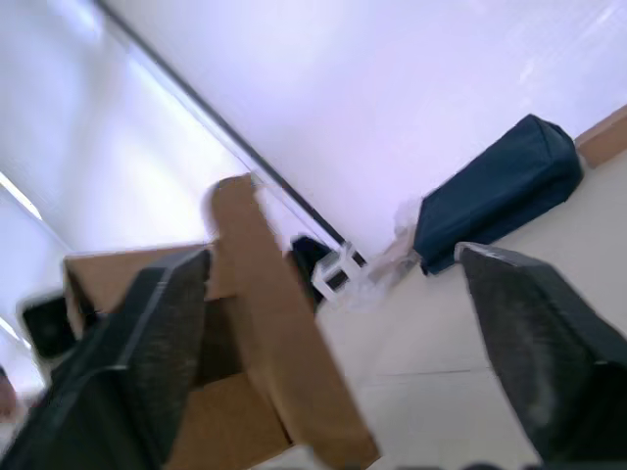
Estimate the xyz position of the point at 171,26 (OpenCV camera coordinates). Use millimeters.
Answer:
(-377, -542, 1005)

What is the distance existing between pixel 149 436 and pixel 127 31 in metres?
1.260

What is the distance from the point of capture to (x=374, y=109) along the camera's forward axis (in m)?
0.847

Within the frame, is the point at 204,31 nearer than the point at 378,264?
No

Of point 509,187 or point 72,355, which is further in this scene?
point 509,187

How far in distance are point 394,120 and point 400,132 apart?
0.029m

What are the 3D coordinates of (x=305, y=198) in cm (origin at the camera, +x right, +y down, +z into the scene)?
(-2.5, -9.1, 105.3)

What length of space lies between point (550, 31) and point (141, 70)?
1.031 meters

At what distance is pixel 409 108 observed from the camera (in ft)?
2.657

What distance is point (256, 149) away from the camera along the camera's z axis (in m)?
1.054

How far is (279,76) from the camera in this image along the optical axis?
36.38 inches

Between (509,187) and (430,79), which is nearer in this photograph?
(509,187)

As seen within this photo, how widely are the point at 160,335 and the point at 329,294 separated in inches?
31.14

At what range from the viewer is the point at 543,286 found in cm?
7.1

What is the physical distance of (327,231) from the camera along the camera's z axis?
3.443 feet

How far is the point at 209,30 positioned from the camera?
3.148 ft

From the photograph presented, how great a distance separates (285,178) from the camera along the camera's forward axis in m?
1.051
